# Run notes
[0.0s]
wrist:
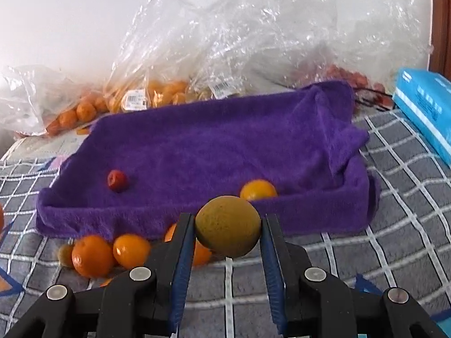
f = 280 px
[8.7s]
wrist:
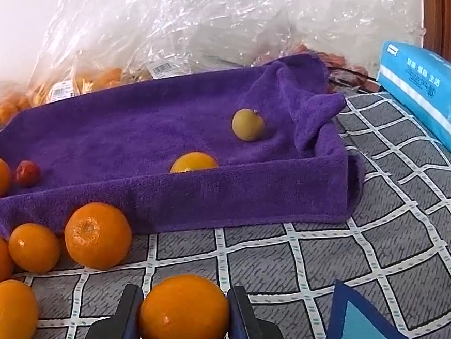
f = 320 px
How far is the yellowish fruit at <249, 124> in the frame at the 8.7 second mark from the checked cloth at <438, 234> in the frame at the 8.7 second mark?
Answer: 17.1 cm
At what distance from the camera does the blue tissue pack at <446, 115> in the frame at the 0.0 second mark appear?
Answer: 24.5 cm
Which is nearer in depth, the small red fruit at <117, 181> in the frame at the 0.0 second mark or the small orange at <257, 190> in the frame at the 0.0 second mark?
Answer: The small orange
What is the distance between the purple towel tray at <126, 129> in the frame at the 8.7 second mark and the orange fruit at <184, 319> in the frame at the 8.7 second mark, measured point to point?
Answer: 26.9 cm
